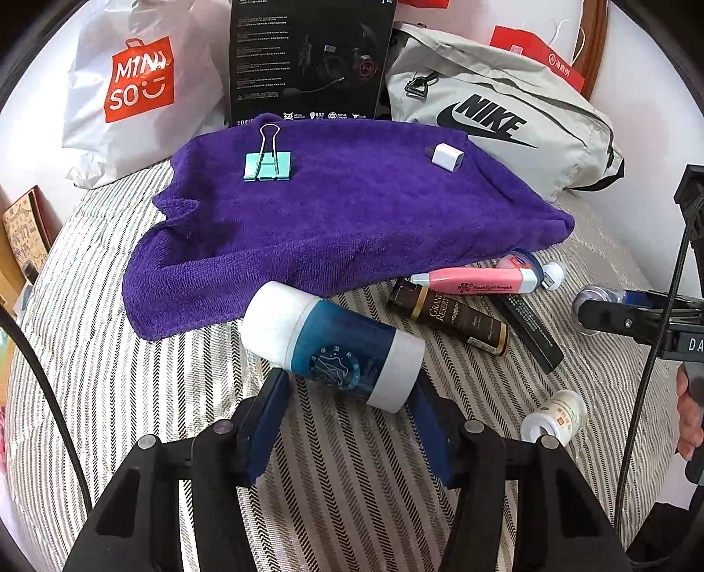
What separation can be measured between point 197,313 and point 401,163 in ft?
0.827

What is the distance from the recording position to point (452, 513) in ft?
0.296

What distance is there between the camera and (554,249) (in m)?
0.223

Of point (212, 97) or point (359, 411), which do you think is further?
point (212, 97)

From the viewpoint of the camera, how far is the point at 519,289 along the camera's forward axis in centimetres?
15.3

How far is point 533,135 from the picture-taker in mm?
243

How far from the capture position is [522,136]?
0.826ft

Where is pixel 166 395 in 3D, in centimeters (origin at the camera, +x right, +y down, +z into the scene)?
(-9.2, 4.6, 10.9)

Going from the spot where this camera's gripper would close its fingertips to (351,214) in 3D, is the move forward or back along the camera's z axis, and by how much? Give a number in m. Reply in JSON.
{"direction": "forward", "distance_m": 0.066}

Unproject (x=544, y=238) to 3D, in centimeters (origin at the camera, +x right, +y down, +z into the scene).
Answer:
(18.0, -6.1, 19.4)

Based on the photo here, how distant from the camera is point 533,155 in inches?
10.26

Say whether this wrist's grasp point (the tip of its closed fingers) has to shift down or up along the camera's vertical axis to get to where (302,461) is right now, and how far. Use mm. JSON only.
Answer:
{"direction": "down", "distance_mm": 33}

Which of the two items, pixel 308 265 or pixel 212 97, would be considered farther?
pixel 212 97

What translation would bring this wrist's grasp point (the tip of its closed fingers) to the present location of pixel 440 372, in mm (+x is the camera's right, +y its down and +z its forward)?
(49, 1, 5)

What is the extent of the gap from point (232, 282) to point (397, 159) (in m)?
0.242

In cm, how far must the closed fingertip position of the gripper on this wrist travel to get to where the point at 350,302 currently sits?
4.4

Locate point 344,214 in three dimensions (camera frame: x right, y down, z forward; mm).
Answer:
(-3, -68, 196)

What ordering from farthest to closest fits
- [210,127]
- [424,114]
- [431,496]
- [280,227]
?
[424,114]
[210,127]
[280,227]
[431,496]

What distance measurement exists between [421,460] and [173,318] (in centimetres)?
14.2

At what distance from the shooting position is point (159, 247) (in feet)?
0.369

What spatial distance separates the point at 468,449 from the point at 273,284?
0.097 meters

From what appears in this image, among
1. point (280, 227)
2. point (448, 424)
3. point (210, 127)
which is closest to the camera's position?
point (448, 424)

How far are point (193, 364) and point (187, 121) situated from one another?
290mm

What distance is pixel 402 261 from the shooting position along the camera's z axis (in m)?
0.151

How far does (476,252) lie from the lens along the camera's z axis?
173 millimetres

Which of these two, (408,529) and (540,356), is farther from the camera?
(540,356)

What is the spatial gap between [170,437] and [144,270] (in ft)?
0.268
